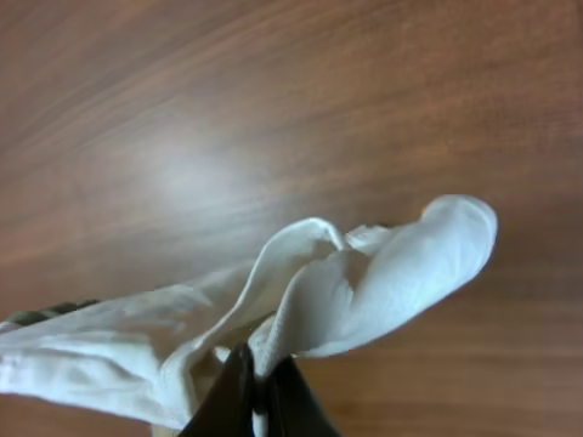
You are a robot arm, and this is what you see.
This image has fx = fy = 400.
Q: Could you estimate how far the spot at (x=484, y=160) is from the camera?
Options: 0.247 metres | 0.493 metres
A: 0.247 metres
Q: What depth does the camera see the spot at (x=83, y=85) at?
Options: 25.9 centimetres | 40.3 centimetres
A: 40.3 centimetres
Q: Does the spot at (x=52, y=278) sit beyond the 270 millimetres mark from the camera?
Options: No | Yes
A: Yes
